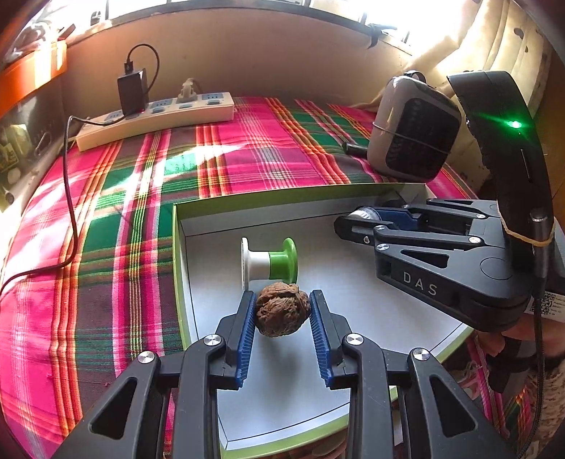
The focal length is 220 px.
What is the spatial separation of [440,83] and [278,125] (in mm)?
439

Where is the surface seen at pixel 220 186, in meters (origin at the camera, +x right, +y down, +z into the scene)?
(-0.057, -0.040, 0.198)

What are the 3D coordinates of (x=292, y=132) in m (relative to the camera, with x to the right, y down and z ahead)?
(0.013, -0.137, 0.294)

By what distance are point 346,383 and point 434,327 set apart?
131 millimetres

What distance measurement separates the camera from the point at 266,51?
0.346 m

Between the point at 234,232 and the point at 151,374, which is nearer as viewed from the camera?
the point at 151,374

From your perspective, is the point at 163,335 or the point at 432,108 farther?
the point at 432,108

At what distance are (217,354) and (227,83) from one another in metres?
0.473

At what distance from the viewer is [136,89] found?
216 millimetres

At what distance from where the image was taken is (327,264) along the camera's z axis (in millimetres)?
162

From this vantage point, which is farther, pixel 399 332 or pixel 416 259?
pixel 399 332

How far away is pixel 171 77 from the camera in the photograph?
33.0 cm

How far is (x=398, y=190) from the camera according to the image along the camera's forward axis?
195mm

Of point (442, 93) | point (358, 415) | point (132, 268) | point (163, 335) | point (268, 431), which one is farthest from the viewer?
point (442, 93)

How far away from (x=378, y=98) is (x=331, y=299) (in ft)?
1.616

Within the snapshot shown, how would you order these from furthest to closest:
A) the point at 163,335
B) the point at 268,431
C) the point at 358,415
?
1. the point at 163,335
2. the point at 268,431
3. the point at 358,415

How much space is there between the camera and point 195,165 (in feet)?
0.696

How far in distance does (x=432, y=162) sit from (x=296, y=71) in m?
0.340

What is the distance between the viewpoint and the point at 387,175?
0.256m

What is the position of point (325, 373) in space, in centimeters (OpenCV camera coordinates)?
(1.6, 5.2, 6.8)

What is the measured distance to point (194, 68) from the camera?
0.335 meters

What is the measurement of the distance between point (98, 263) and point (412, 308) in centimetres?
25.0

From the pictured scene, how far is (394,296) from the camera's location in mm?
152
